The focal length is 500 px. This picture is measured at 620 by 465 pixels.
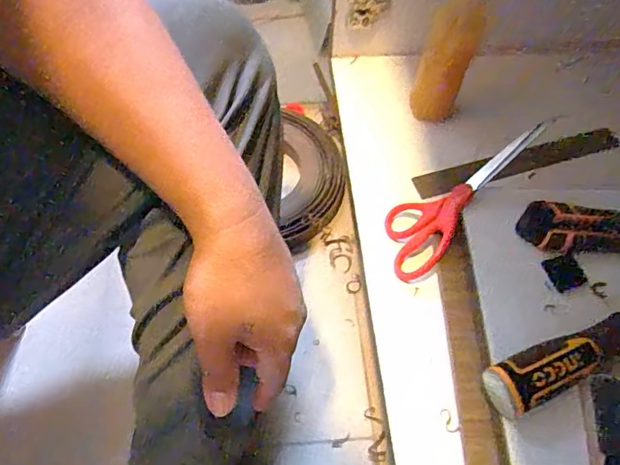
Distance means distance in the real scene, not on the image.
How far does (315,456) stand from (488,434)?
20.6 cm

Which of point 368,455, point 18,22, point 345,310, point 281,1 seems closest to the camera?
point 18,22

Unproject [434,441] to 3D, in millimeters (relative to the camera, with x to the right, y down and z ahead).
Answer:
(100, 168, 406)

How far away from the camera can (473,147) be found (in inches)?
21.77

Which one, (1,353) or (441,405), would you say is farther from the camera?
(1,353)

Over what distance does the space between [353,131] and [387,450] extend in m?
0.354

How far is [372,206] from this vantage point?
516mm

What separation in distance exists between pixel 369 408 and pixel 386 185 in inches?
9.50

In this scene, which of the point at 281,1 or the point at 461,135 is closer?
the point at 461,135

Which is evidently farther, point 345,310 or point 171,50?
point 345,310

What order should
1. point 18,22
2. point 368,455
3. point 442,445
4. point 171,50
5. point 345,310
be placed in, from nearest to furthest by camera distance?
point 18,22, point 171,50, point 442,445, point 368,455, point 345,310

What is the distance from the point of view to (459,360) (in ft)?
1.373

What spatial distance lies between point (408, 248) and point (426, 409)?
14.3 centimetres

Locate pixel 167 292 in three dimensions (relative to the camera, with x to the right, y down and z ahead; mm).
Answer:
(-108, 46, 382)

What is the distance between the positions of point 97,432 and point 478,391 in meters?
0.424

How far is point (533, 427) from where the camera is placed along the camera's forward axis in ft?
1.172

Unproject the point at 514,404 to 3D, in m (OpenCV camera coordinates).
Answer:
(0.147, 0.124, 0.363)

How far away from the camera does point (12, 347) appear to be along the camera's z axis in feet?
1.854

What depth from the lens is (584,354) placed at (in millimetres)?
368

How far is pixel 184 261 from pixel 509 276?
0.274 meters

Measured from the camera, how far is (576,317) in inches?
16.29

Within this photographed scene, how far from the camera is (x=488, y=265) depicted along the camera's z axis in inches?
17.47

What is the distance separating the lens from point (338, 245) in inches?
25.45
